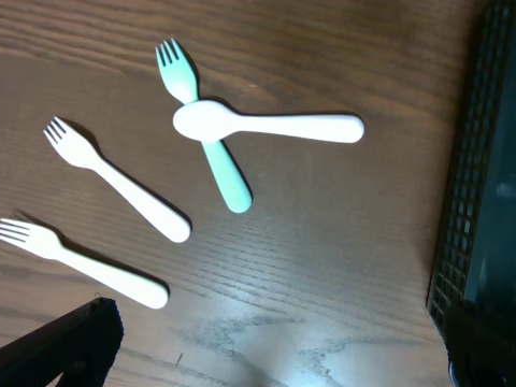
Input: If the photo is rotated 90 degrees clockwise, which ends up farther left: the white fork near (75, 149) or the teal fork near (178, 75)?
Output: the white fork
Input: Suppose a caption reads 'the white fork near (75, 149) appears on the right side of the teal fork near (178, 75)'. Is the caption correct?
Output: no
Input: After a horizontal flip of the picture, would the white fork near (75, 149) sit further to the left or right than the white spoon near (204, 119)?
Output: right
